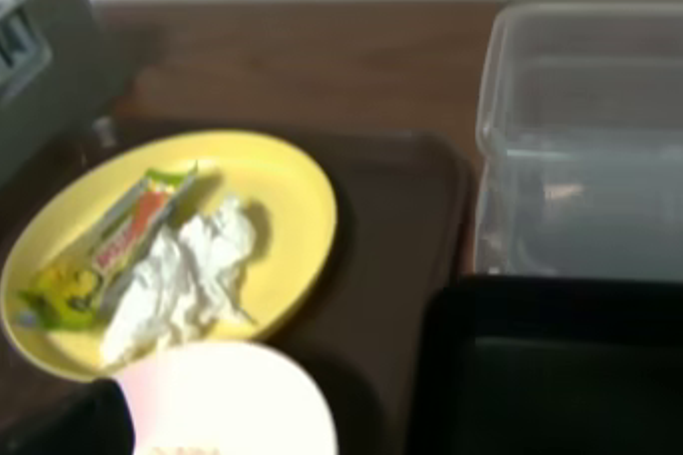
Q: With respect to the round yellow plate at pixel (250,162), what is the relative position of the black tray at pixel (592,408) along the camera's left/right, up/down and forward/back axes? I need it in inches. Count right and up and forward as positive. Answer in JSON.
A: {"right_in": 7.4, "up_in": -4.6, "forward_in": -4.8}
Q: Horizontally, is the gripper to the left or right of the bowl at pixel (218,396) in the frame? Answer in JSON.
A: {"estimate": "right"}
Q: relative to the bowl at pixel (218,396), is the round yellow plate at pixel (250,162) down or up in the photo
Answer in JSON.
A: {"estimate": "up"}
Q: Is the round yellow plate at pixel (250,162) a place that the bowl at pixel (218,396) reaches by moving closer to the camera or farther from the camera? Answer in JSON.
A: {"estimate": "farther"}
